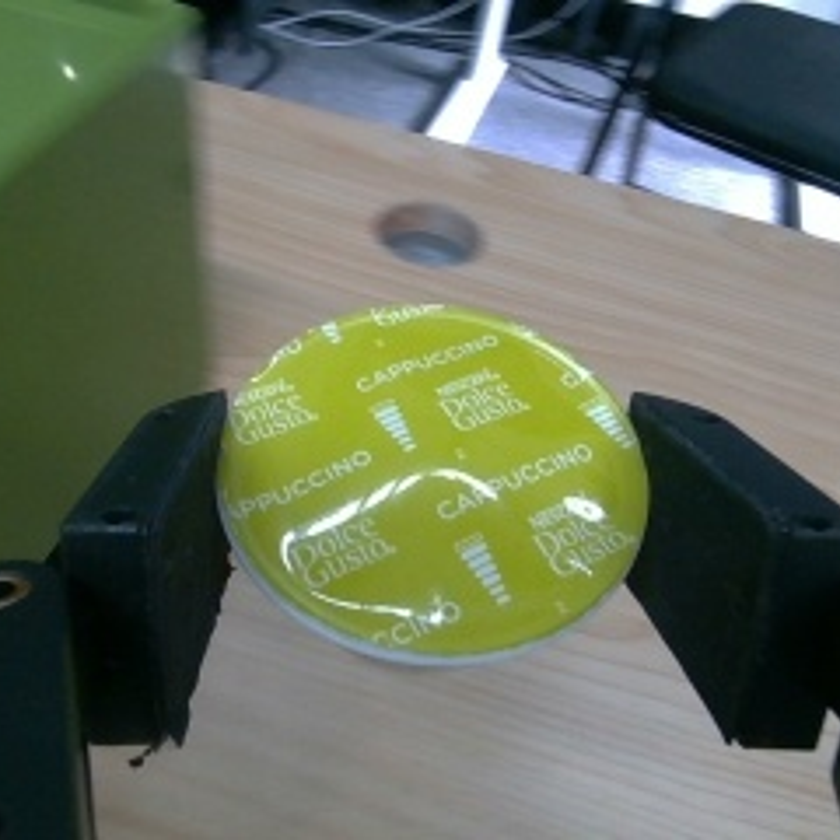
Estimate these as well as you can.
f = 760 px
Does the yellow-green capsule lid fit in 1 inch of space side to side? Yes or no?
=> No.
i need the depth for the yellow-green capsule lid
Give it in inches.
=> About 3.2 inches from the camera.
